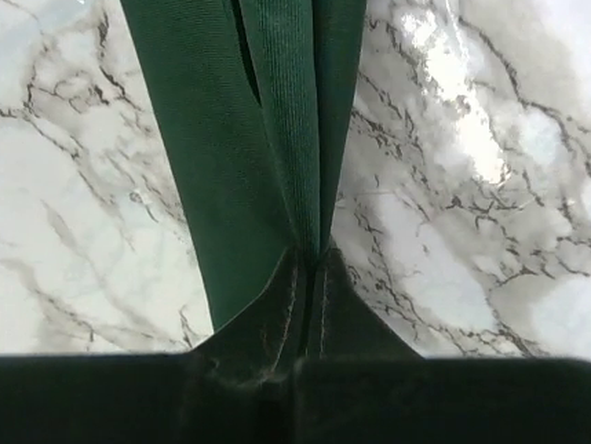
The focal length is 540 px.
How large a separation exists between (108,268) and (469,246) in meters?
0.135

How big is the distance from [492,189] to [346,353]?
12.6 centimetres

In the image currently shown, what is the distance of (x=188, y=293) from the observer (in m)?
0.214

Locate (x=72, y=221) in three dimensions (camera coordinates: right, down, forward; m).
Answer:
(-0.080, -0.001, 0.201)

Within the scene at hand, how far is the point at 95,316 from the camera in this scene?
0.222m

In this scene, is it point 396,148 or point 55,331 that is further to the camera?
point 55,331

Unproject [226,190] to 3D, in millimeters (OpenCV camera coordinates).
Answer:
(-20, -9, 160)

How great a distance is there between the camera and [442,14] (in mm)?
158

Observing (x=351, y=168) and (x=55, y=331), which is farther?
(x=55, y=331)

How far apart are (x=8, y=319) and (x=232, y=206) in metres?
0.121

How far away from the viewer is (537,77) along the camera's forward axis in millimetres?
165

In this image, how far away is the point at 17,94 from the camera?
7.05 inches

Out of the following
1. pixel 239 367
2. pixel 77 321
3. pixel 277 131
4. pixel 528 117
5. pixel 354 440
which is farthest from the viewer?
pixel 77 321

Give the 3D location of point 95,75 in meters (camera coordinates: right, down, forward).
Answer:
(-0.063, -0.047, 0.174)

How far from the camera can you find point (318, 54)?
13.0cm

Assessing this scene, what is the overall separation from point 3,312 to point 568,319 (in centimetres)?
22.4

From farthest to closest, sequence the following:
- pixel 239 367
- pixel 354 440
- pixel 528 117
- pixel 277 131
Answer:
pixel 528 117, pixel 277 131, pixel 239 367, pixel 354 440

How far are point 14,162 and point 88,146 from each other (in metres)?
0.027

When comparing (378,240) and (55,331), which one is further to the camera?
(55,331)

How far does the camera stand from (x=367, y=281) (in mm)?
207

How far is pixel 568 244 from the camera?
0.635ft

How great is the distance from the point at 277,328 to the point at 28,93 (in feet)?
0.440

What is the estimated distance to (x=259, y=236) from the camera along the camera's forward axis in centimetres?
16.6
